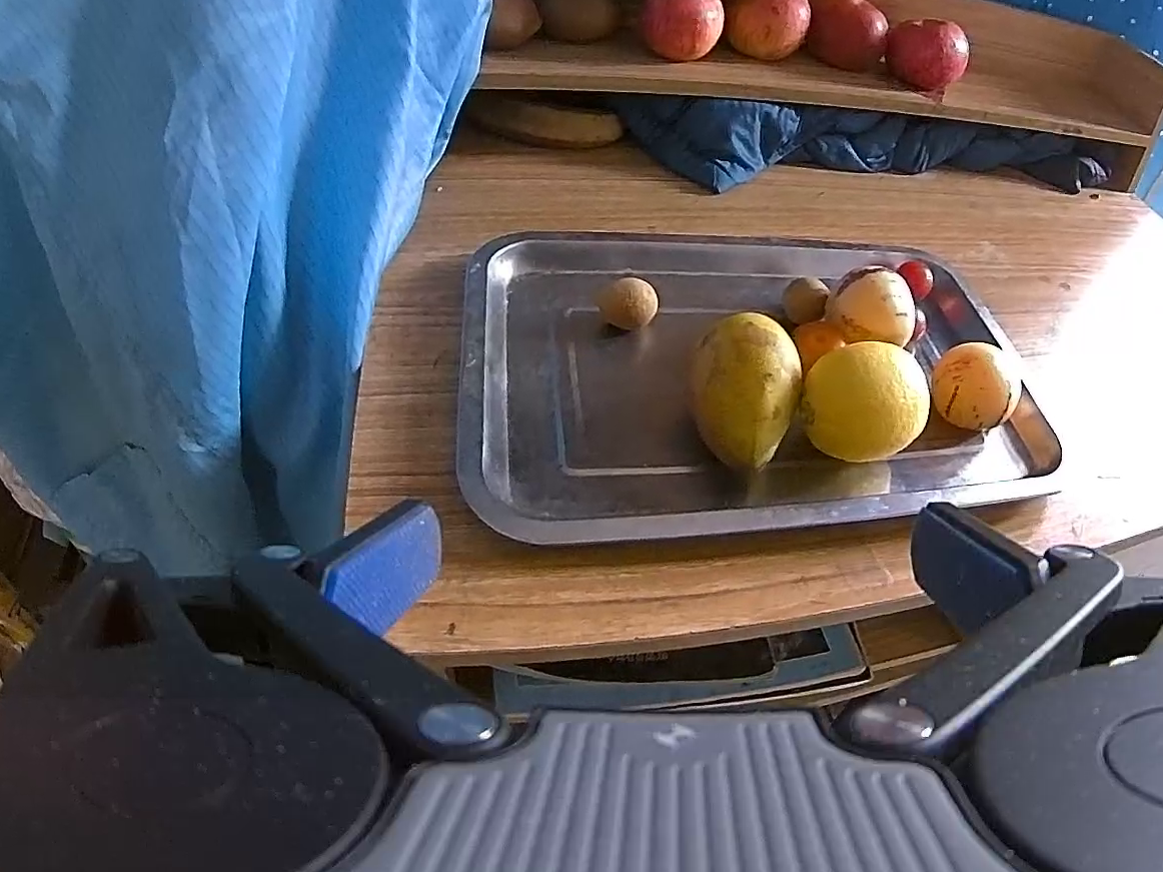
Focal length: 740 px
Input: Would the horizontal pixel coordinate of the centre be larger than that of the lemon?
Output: No.
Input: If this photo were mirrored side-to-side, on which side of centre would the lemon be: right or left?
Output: Left.
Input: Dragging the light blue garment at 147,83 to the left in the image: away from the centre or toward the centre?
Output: Away from the centre.
